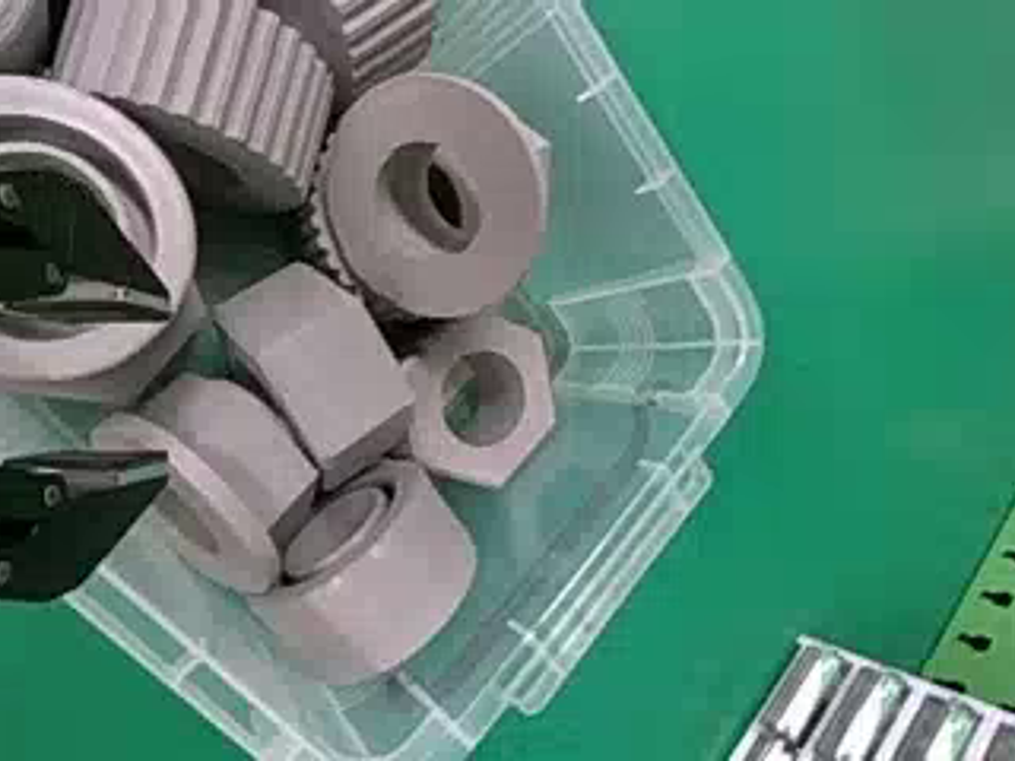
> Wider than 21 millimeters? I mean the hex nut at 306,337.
yes
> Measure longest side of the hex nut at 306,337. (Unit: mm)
95 millimeters
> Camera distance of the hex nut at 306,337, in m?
0.28 meters
